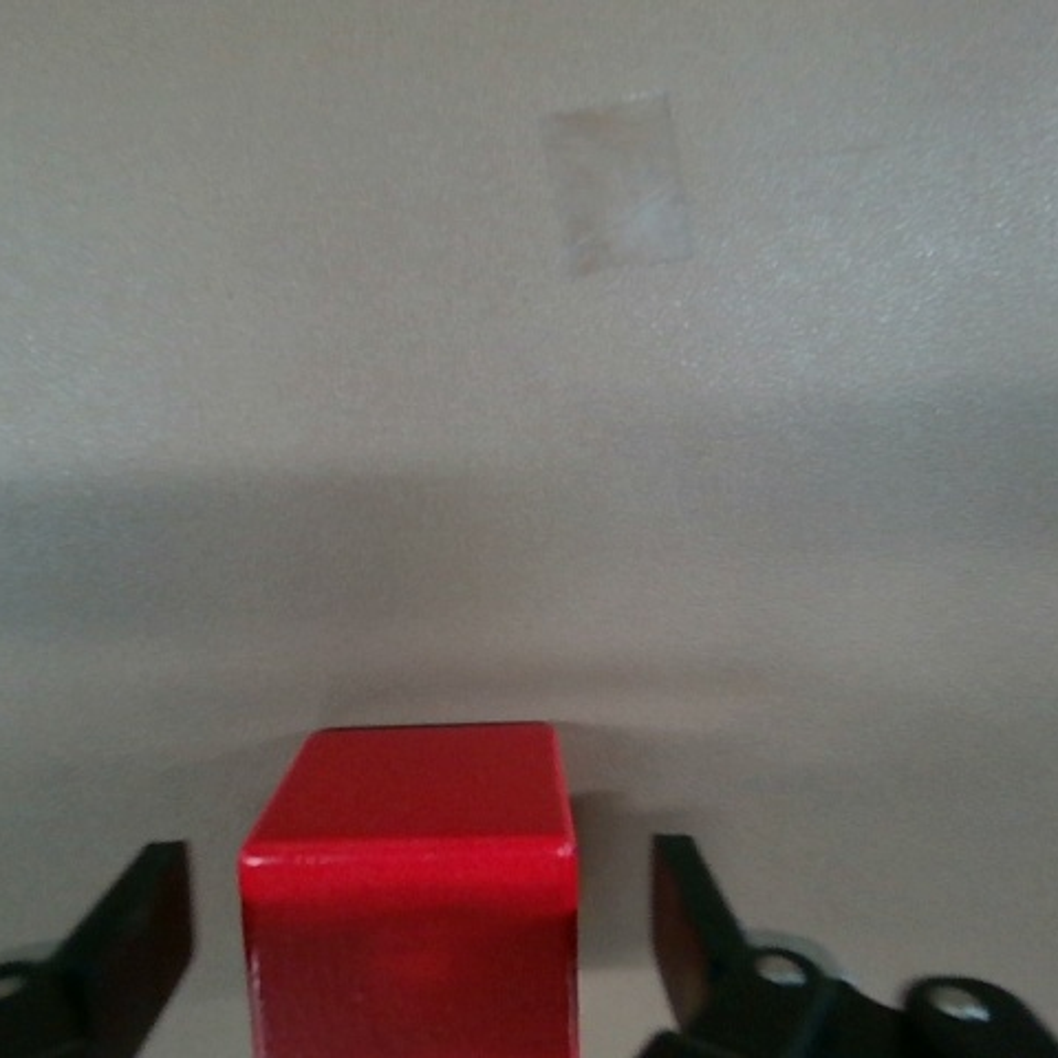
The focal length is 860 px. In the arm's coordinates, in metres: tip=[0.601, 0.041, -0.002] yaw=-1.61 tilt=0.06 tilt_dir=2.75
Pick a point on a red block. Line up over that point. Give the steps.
Red block: pixel (411, 882)
Going straight down, the gripper lands at: (425, 861)
Error right in the picture: about 0.002 m
Error up in the picture: about 0.019 m (measured parallel to the ground, though from here the point appears below the landing spot)
Picture right, in the arm's axes = (cos(yaw), sin(yaw)) = (cos(-1.61), sin(-1.61)) = (-0.039, -0.999)
Picture up, in the arm's axes = (-sin(yaw), cos(yaw)) = (0.999, -0.039)
Move = error right * picture right + error up * picture up = 0.002 * (-0.039, -0.999) + 0.019 * (0.999, -0.039) = (0.019, -0.003) m
Goal = tip + move = (0.601, 0.041) + (0.019, -0.003) = (0.620, 0.038) m
Distance to move = sqrt(0.019^2 + (-0.003)^2) = 0.019 m
Lined up before moving (within 0.02 m)? 0.019 < 0.02, so yes
